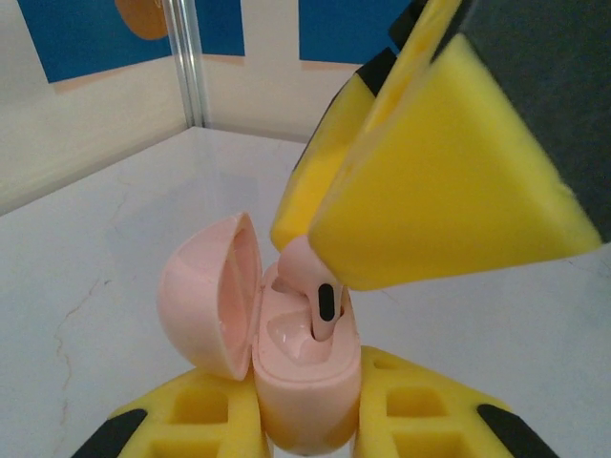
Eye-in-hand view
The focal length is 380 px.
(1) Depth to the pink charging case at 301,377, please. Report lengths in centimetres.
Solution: 6.3
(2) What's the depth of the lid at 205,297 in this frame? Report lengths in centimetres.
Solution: 6.2
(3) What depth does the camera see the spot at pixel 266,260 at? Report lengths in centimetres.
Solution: 38.4
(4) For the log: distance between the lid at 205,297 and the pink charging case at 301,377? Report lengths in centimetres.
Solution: 2.1
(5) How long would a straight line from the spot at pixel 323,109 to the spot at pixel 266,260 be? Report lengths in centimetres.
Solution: 38.8
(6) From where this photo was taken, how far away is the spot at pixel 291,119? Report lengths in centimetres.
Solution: 71.0
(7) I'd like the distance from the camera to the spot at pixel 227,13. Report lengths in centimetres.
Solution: 66.4
